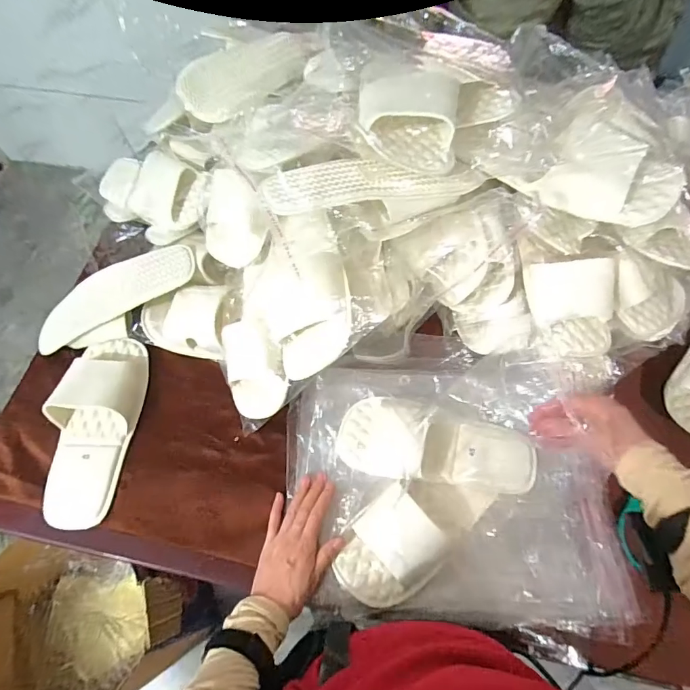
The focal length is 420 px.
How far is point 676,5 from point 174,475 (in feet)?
7.951

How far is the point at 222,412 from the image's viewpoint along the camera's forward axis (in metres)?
0.603

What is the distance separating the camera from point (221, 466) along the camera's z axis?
585mm

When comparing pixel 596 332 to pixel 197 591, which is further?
pixel 197 591

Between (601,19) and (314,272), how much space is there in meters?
1.953

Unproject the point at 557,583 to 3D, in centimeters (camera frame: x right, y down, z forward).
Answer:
(24.1, 27.2, 47.6)

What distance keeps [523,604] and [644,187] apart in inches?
19.11

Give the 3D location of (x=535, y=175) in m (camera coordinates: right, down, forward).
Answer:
(0.227, -0.202, 0.497)

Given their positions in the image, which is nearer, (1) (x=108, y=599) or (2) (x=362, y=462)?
(2) (x=362, y=462)

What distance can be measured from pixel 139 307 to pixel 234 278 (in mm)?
159

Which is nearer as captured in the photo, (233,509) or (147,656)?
(233,509)

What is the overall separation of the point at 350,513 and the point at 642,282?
1.547 feet

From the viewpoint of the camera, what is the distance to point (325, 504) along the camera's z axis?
530 millimetres

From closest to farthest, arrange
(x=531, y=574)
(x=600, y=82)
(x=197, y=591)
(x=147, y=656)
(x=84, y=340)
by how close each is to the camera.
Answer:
(x=531, y=574), (x=600, y=82), (x=84, y=340), (x=147, y=656), (x=197, y=591)

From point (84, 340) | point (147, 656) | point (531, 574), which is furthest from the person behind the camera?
point (147, 656)

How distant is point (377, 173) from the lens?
45.3 centimetres

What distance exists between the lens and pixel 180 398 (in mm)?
615

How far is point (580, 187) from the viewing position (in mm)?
463

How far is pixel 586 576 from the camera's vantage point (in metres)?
0.479

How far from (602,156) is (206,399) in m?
0.577

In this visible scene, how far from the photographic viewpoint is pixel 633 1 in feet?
5.182

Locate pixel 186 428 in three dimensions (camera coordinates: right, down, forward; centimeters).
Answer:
(-22.8, 12.0, 60.0)

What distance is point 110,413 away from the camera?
0.600 m
